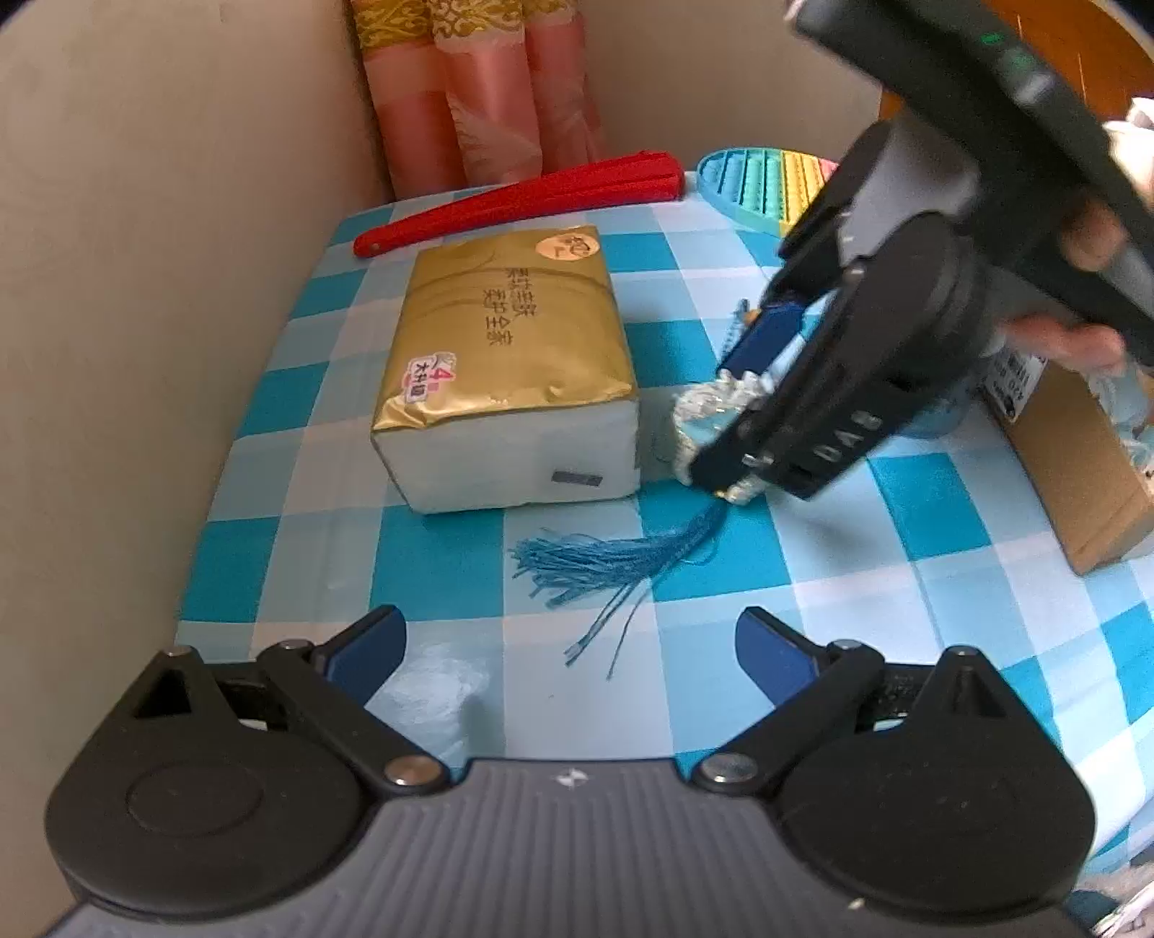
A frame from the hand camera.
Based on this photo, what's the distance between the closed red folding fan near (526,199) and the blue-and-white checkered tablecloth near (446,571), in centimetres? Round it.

31cm

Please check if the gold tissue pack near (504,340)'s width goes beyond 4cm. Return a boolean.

True

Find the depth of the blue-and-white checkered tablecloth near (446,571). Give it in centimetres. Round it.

21cm

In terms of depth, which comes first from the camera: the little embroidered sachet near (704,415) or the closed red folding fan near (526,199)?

The little embroidered sachet

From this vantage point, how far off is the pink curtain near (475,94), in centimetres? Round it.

42cm

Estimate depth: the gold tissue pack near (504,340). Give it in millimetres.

198mm

